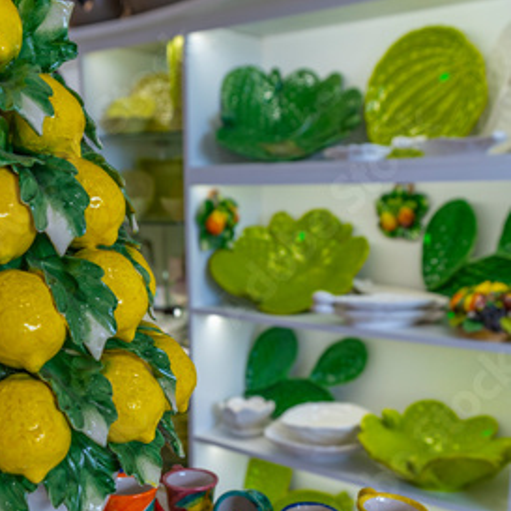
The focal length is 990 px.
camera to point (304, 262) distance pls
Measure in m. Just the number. 1.72
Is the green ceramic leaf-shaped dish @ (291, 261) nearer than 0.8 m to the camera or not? No.
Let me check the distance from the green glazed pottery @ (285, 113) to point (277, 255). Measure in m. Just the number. 0.24
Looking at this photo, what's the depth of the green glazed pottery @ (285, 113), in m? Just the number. 1.70
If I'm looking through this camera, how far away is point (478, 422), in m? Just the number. 1.52
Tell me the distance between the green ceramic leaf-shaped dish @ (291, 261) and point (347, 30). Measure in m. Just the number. 0.39
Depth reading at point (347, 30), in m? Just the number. 1.61
